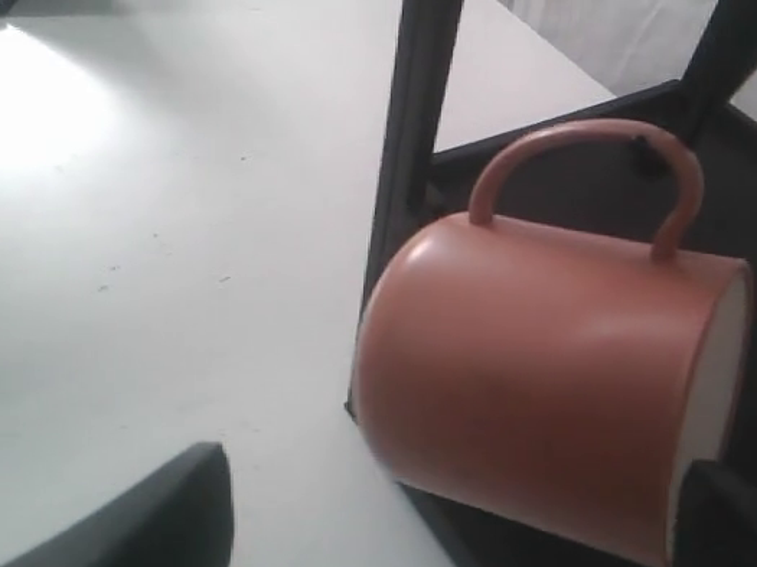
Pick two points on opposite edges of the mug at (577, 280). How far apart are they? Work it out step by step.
Real size: about 10.7 cm
Edges: (498, 514), (631, 122)
Size in the image = sqrt((631 - 498)^2 + (514 - 122)^2) = 414 px
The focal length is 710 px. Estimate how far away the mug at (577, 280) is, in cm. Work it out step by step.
Depth = focal length * real size / size in the image = 710 * 10.7 / 414 = 18.4 cm
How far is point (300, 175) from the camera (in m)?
0.562
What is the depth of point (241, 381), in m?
0.429
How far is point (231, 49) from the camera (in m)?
0.658
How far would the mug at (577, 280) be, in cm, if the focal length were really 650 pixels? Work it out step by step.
Depth = focal length * real size / size in the image = 650 * 10.7 / 414 = 16.8 cm
